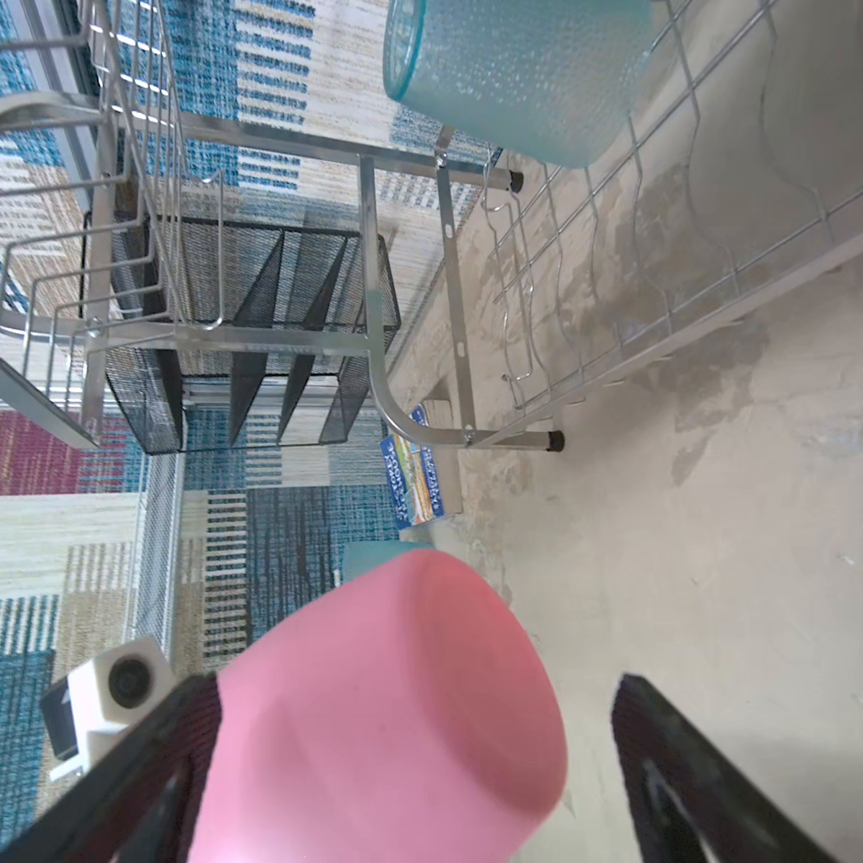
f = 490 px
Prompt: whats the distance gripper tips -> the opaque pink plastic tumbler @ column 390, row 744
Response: 0.008 meters

